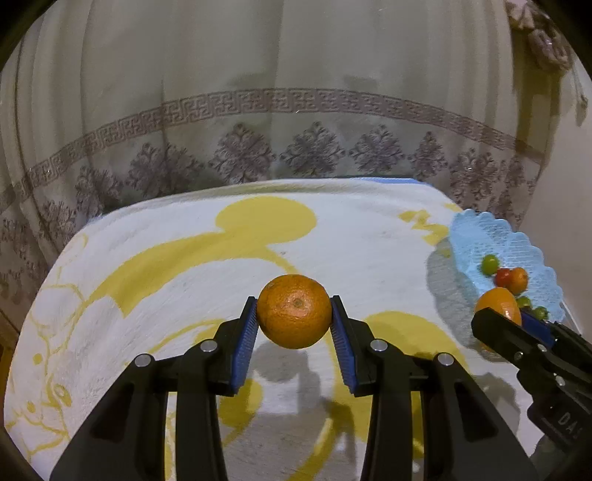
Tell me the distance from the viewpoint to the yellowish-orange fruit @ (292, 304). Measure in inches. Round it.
~4 in
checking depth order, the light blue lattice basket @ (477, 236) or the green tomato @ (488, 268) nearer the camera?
the green tomato
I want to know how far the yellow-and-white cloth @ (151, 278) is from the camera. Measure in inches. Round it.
~9 in
